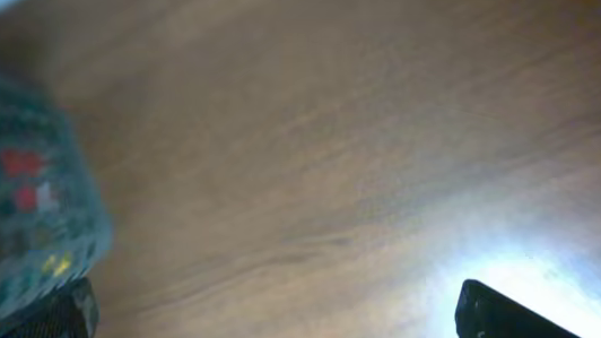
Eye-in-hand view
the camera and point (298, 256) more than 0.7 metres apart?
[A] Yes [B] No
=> B
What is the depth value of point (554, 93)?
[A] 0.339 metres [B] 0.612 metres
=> A
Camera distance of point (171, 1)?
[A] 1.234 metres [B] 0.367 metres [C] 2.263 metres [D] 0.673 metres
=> B
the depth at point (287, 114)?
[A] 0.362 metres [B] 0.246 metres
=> A
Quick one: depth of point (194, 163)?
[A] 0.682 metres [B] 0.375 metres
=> B
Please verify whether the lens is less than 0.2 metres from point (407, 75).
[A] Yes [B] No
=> B
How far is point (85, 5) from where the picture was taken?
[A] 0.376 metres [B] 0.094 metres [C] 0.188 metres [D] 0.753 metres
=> A
